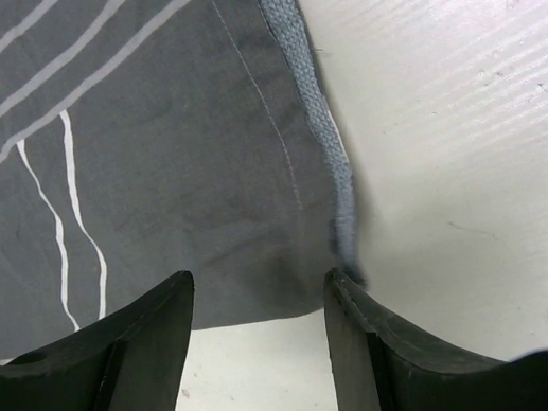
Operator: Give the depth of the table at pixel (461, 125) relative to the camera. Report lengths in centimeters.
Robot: 17.3 cm
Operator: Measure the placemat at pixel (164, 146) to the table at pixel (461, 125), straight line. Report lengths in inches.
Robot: 6.2 in
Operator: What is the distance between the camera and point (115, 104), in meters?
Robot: 0.251 m
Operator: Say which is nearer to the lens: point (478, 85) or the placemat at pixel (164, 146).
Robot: point (478, 85)
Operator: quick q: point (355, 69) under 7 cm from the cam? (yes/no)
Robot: no
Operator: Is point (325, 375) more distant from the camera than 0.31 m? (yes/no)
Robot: no
